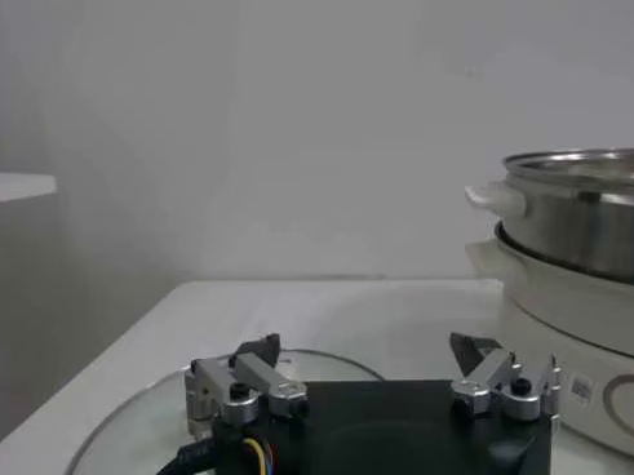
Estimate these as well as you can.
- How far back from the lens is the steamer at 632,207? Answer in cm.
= 26.7
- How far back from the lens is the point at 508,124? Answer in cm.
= 62.8
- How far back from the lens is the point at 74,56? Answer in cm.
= 67.8
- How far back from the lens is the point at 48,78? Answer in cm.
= 69.3
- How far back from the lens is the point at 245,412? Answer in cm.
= 15.1
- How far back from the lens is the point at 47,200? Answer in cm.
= 75.2
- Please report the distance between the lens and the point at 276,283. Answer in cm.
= 71.7
